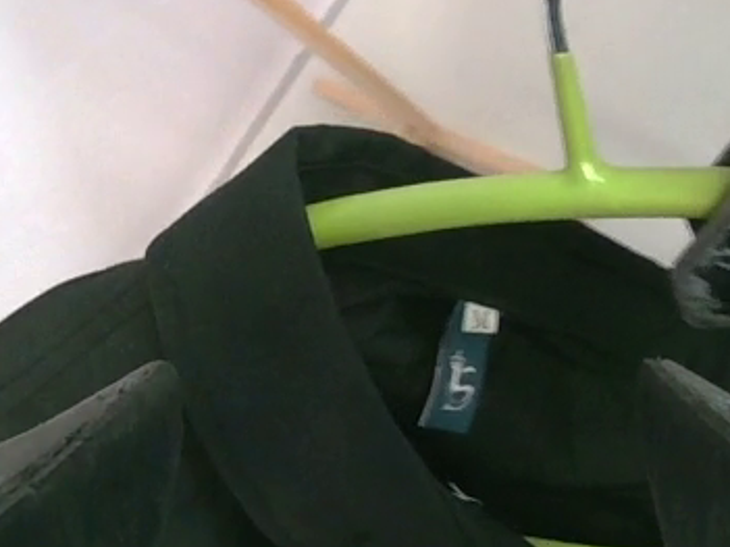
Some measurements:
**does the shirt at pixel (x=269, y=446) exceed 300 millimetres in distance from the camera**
no

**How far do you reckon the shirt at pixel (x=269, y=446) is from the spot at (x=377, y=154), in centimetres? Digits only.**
6.5

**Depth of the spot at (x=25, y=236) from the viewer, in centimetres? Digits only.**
70.4

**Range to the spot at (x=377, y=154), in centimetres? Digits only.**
17.6

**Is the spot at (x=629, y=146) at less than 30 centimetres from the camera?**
no

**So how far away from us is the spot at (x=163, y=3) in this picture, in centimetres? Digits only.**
67.2

